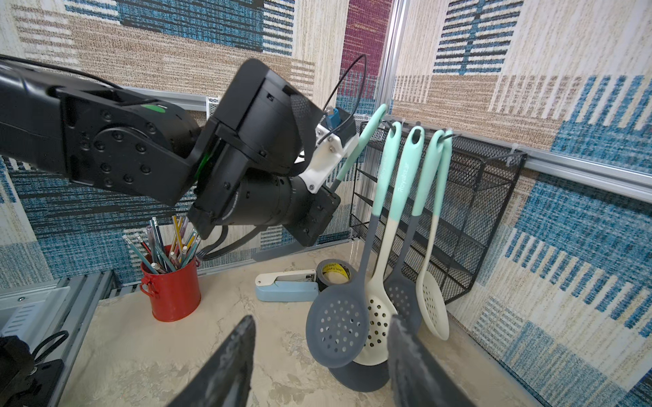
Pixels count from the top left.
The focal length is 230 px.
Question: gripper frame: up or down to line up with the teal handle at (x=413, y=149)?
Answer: Move the gripper up.

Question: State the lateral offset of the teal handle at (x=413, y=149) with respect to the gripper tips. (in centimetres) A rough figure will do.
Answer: Just about 10 cm to the right.

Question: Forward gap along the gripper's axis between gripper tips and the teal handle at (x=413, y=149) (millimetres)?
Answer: 196 mm or so.

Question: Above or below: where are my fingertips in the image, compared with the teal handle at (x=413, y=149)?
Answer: In the image, the fingertips are below the teal handle at (x=413, y=149).

